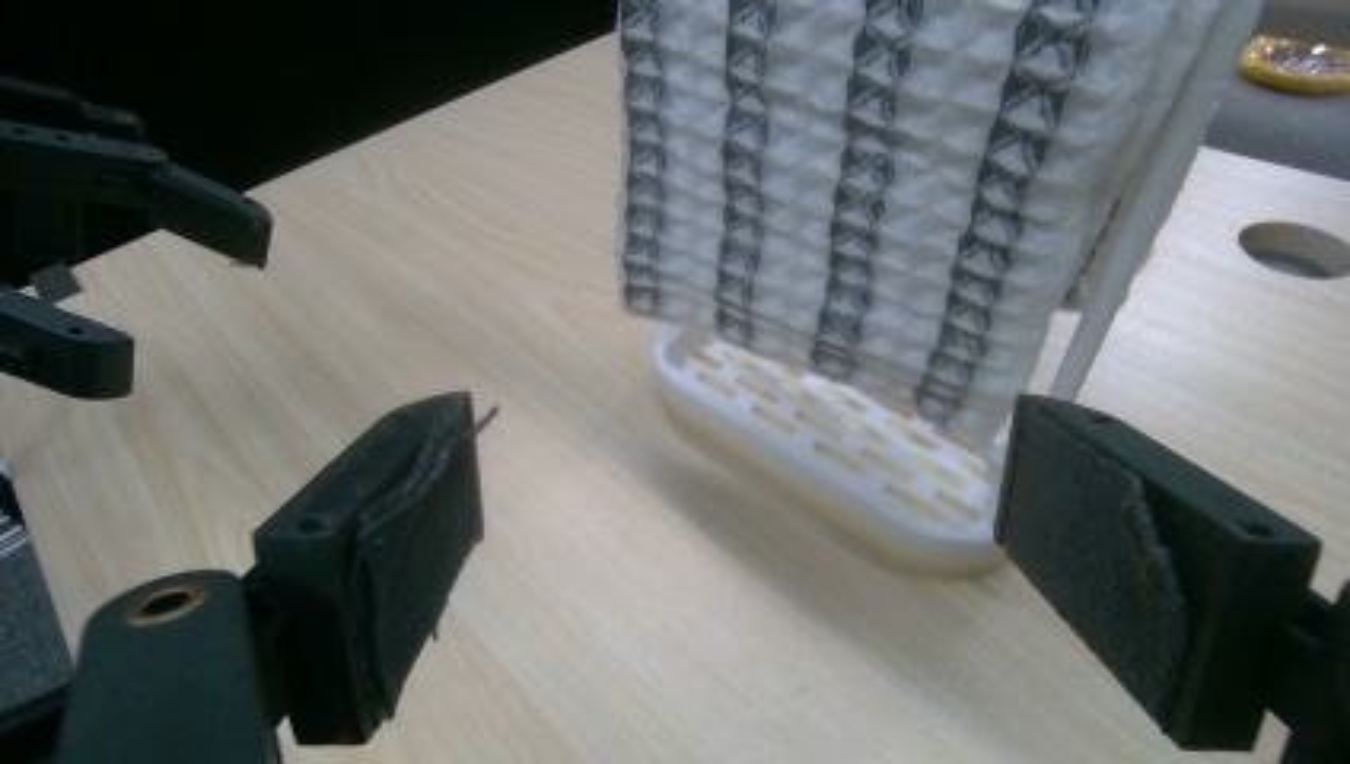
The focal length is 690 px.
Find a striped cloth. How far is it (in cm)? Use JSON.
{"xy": [886, 148], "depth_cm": 17.4}
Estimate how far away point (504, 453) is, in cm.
30.1
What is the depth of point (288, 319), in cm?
37.9
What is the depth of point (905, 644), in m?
0.229
